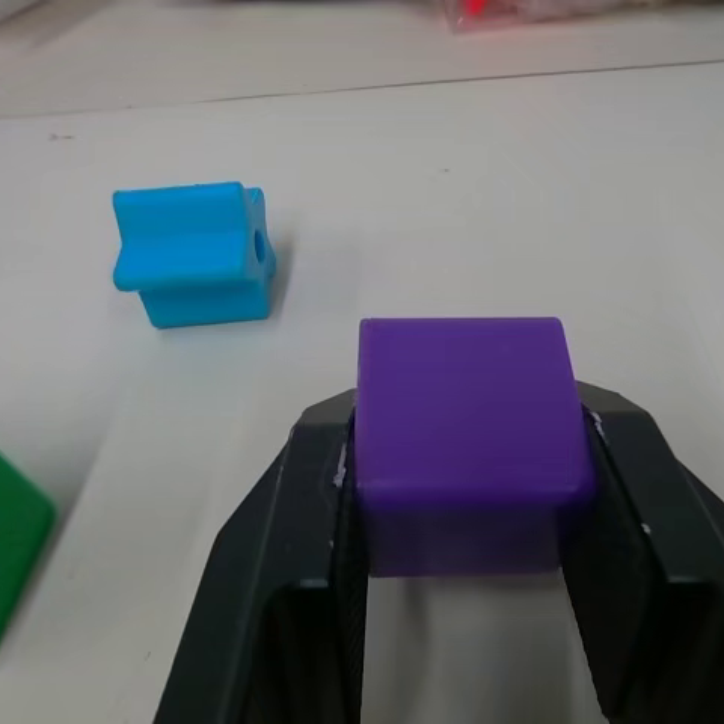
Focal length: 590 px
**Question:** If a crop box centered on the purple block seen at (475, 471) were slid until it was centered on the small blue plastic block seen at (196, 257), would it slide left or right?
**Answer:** left

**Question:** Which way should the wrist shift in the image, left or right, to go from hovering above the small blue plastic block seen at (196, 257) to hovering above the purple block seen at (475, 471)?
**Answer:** right

